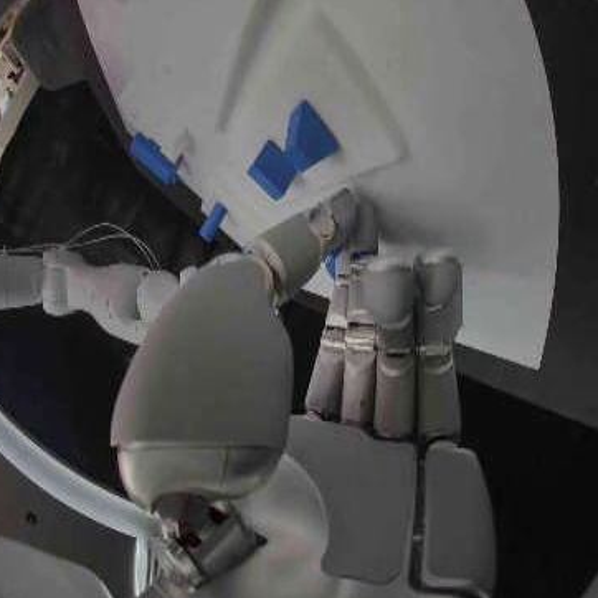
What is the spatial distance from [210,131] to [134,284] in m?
0.310

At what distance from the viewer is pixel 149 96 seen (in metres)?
0.123

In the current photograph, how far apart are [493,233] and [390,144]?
0.057 meters

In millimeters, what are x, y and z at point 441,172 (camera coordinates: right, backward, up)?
(56, -71, 39)

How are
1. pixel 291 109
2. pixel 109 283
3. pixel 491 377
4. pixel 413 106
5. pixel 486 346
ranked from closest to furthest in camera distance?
pixel 413 106
pixel 291 109
pixel 486 346
pixel 491 377
pixel 109 283

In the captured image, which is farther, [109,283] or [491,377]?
[109,283]

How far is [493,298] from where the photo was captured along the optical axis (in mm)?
101

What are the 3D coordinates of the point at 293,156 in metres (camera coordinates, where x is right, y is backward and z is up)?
(-0.002, -0.076, 0.042)

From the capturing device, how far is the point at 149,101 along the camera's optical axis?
0.422ft

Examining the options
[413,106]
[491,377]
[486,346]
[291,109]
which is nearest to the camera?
[413,106]

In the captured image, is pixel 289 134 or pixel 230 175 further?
pixel 230 175

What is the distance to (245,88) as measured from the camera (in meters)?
0.088

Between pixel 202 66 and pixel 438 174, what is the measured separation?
0.379 feet

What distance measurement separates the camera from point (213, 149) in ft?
0.520

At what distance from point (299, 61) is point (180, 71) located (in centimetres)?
8.2

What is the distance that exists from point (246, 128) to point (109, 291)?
1.193 feet

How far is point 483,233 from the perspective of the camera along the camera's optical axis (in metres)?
0.078

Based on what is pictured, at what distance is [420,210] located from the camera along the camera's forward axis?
94 millimetres

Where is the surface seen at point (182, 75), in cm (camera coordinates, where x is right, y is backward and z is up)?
(-6.7, -9.1, 10.2)

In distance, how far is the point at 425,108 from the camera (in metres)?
0.057

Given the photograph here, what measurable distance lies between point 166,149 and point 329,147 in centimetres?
20.4

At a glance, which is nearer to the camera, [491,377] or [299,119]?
[299,119]

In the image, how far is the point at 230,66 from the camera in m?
0.072
